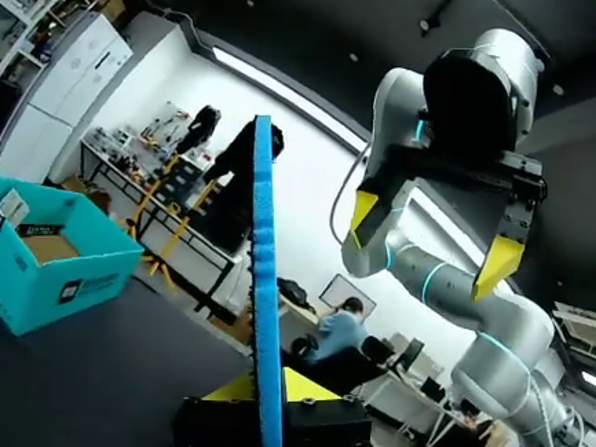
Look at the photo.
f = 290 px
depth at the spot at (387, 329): 129 inches
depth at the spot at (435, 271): 20 inches
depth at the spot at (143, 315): 27 inches
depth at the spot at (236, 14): 114 inches
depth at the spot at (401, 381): 106 inches
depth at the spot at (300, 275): 127 inches
